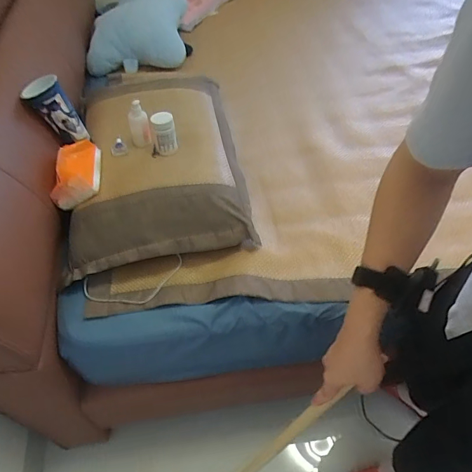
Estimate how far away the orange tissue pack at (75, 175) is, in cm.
87.9
